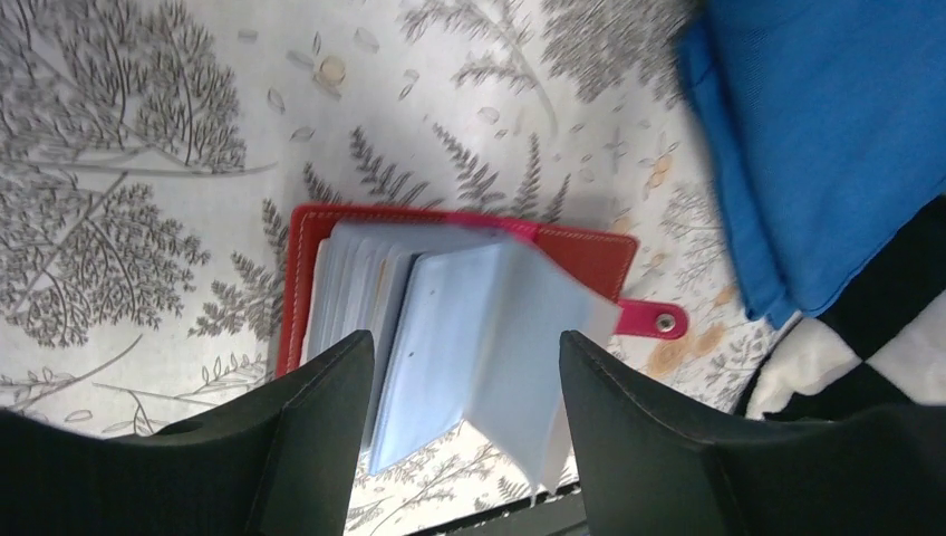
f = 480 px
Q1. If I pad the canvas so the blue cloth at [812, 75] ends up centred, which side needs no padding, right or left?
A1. left

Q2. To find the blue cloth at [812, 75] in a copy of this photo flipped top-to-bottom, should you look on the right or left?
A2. right

